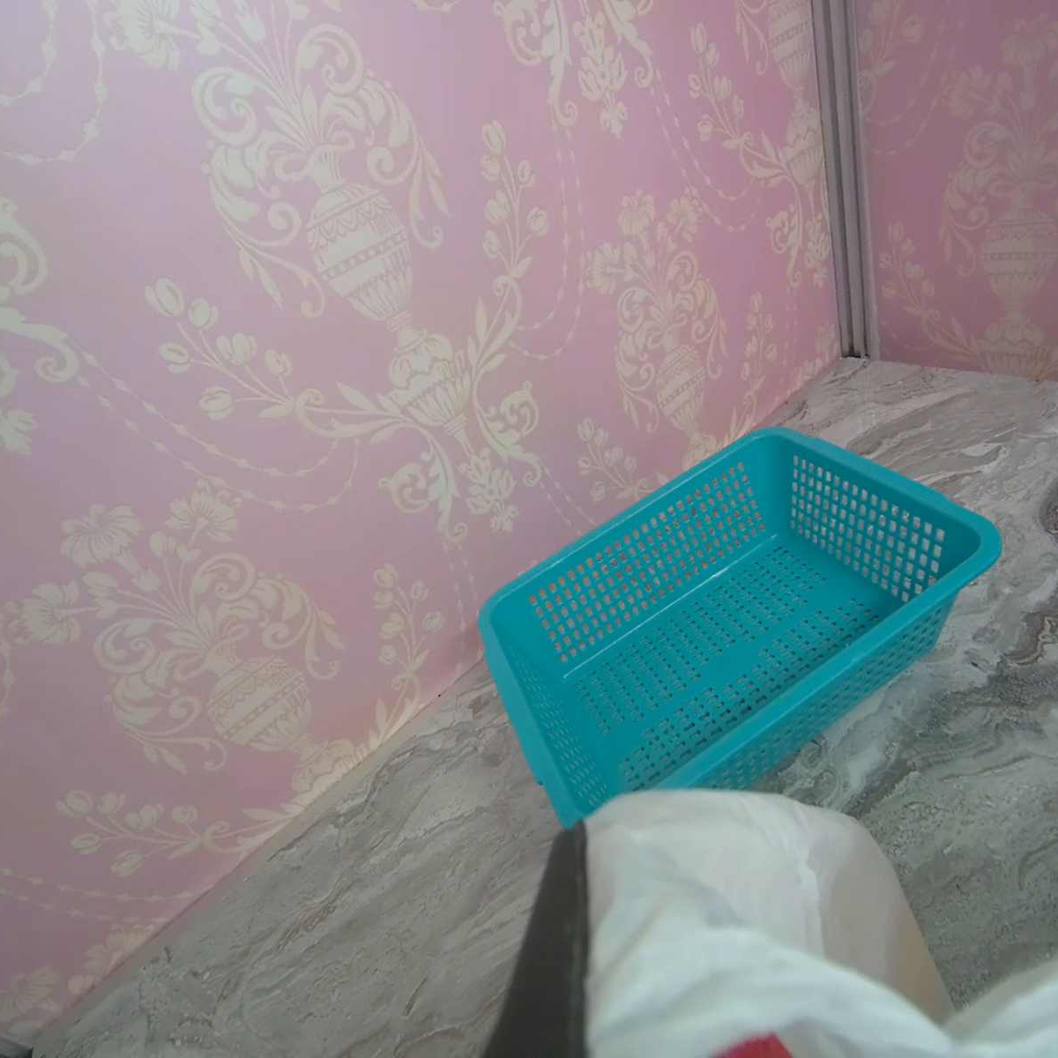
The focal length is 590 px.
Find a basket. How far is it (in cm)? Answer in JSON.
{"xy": [687, 644], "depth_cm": 58.1}
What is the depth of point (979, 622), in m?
0.492
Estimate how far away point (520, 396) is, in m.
0.631
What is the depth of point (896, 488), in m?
0.494
